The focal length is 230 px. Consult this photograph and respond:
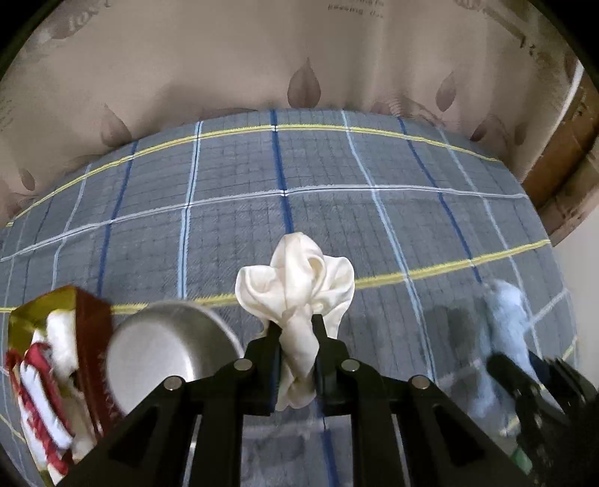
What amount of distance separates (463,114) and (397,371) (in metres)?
0.49

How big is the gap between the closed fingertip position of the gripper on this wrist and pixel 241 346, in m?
0.07

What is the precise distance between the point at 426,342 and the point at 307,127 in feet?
0.96

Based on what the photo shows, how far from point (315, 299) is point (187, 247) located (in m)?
0.15

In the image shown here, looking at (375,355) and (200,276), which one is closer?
(375,355)

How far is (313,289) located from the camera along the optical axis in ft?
0.36

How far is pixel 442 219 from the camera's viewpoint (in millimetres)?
239

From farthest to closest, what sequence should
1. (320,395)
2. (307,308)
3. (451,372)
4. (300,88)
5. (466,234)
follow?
1. (300,88)
2. (466,234)
3. (451,372)
4. (307,308)
5. (320,395)

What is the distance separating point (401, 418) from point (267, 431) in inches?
4.76

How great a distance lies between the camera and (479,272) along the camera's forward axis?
0.688ft

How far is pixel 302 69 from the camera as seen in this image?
232 millimetres

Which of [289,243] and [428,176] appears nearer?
[289,243]

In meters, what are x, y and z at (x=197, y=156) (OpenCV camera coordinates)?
(-0.124, -0.129, 0.252)

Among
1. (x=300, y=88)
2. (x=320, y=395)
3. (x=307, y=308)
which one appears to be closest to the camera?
(x=320, y=395)

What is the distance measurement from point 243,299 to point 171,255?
0.431 feet

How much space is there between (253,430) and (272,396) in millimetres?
111

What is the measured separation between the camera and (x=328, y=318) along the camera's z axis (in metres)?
0.11

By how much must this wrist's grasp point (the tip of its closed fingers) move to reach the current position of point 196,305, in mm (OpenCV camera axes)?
(-83, 5, 49)

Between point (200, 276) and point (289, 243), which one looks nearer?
point (289, 243)

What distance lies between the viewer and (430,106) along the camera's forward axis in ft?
0.98

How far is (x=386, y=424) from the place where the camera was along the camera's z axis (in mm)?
48

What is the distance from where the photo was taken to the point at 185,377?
0.12 m

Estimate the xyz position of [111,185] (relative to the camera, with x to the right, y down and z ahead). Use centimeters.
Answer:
(-25.8, -10.2, 23.2)

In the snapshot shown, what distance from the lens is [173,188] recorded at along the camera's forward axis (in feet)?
0.76

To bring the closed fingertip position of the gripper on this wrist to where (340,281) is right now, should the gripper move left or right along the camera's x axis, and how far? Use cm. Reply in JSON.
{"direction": "right", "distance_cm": 2.3}

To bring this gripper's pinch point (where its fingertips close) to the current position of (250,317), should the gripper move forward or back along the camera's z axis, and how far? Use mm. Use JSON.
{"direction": "forward", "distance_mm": 48}

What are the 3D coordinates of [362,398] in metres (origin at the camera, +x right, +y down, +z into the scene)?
(0.021, 0.044, 0.061)
